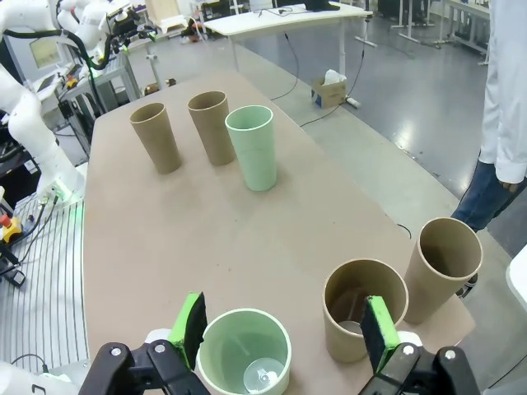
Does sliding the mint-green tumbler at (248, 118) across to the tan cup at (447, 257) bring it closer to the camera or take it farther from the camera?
closer
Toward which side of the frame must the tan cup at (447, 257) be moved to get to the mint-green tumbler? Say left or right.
left
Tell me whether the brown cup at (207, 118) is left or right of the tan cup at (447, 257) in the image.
left
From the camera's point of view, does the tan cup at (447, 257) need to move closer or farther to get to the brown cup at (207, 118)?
farther
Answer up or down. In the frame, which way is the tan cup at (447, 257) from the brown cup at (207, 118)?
down
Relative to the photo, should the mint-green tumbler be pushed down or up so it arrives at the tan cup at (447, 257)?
down
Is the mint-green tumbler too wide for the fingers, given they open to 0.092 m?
no
